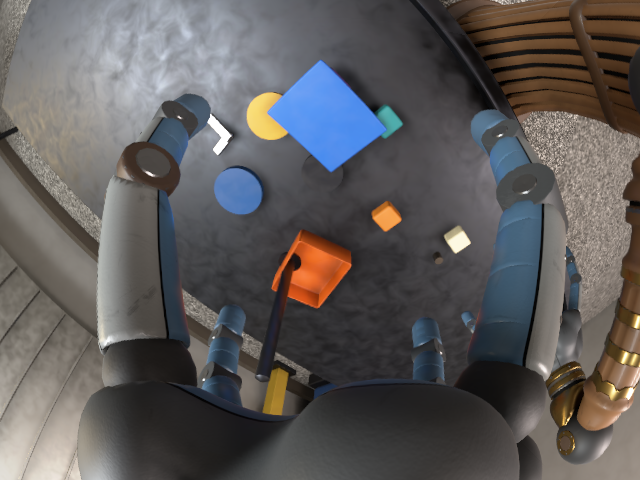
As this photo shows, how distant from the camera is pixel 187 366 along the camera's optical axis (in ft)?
0.173

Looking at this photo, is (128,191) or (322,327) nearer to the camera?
(128,191)

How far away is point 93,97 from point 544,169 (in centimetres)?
85.5

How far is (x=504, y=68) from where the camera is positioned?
70.5 cm

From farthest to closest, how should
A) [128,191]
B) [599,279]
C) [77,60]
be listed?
[599,279] → [77,60] → [128,191]

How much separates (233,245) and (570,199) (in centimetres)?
207.3

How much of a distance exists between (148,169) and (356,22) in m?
0.527

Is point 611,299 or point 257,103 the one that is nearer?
point 257,103

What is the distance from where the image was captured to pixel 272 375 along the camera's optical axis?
253.2cm

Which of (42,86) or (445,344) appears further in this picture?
(445,344)

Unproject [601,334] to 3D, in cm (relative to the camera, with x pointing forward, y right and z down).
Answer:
(185.4, 305.8, 102.7)

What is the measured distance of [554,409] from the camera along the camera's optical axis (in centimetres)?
22.5

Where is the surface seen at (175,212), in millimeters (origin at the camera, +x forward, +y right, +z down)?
(680, -382, -73)

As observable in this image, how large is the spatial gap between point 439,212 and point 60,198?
8.953ft

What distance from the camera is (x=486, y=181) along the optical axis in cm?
56.9

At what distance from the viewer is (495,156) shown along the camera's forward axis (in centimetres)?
9.2

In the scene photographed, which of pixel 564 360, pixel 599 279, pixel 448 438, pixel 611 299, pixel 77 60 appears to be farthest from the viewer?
pixel 611 299

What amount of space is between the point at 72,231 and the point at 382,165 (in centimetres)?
249.0

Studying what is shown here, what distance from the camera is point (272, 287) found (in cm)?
72.4

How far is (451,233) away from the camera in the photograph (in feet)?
2.092

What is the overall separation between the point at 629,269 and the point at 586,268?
2.564m

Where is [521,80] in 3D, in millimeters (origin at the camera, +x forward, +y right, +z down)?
(682, 685, -542)

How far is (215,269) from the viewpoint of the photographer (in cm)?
78.0
